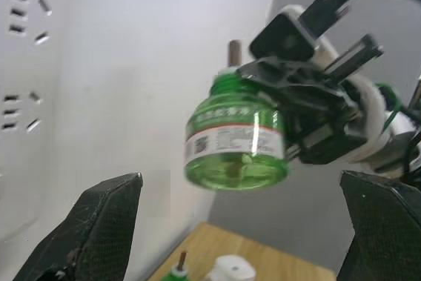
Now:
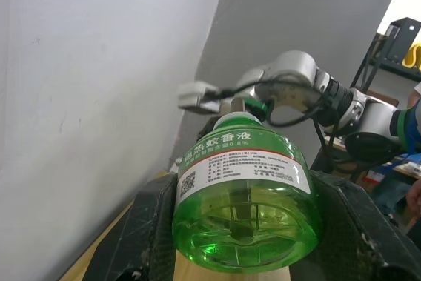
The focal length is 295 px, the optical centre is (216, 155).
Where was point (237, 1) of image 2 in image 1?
hidden
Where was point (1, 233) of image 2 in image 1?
hidden
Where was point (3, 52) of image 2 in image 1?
[54, 95]
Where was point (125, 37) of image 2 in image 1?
[170, 86]
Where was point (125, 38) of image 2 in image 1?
[170, 86]
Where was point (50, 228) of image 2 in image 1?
hidden
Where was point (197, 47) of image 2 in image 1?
hidden
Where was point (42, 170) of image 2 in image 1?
hidden
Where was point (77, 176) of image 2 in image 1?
hidden
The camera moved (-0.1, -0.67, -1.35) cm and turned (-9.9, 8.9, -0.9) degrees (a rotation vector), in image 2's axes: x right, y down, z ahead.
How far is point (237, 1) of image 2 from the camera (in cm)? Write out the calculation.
Match in image 1: hidden, so can't triangulate
Depth ≈ 60.3 cm
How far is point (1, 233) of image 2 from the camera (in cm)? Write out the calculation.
Match in image 1: hidden, so can't triangulate
Depth ≈ 22.0 cm
